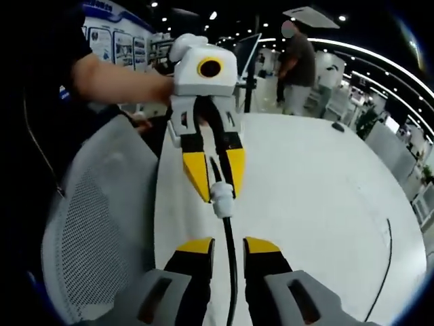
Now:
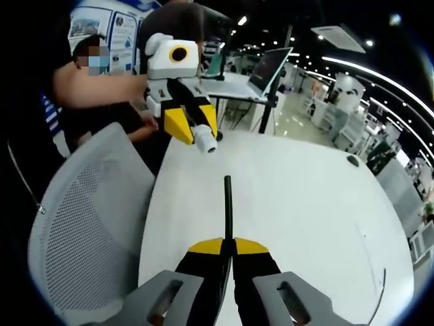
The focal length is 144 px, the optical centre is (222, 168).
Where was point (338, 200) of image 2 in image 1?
[327, 158]
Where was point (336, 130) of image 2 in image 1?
[322, 106]
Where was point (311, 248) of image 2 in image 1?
[308, 197]
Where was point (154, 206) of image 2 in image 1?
[163, 181]
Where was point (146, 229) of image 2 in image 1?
[158, 201]
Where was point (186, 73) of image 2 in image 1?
moved
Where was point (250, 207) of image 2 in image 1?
[245, 169]
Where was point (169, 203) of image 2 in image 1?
[175, 176]
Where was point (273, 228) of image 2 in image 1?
[269, 183]
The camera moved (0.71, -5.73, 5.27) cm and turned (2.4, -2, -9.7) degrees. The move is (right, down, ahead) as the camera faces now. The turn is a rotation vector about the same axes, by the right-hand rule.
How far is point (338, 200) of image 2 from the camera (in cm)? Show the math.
Match in image 1: (327, 158)
Lens distortion: too large to triangulate
Estimated depth ≈ 35.4 cm
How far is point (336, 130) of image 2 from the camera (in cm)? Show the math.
Match in image 1: (322, 106)
Lens distortion: too large to triangulate
Estimated depth ≈ 241.8 cm
